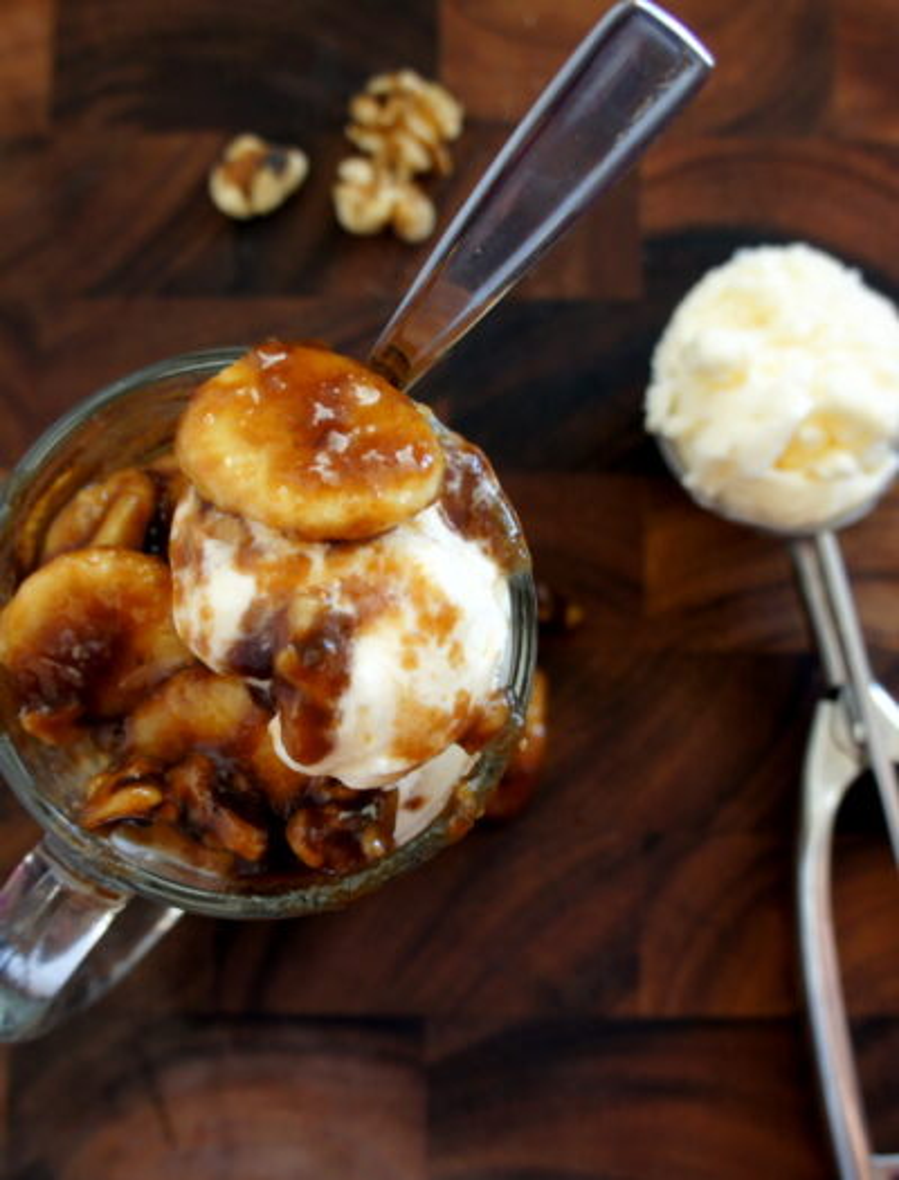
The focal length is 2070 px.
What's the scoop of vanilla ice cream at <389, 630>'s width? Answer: Close to 5.0 cm.
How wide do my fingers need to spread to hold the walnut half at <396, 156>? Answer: Around 2.1 cm across.
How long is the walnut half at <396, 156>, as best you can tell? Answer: I'd say 3.1 cm.
